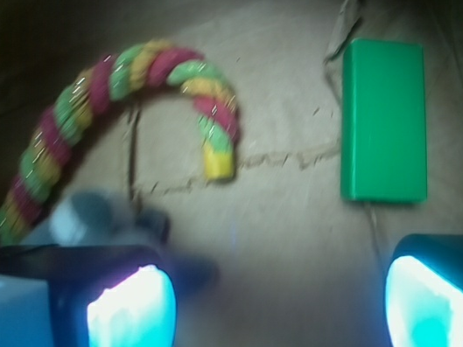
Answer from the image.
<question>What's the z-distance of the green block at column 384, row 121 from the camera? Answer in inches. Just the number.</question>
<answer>4.1</answer>
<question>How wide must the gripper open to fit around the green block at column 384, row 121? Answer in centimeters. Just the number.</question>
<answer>3.1</answer>
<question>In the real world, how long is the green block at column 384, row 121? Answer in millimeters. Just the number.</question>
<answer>62</answer>
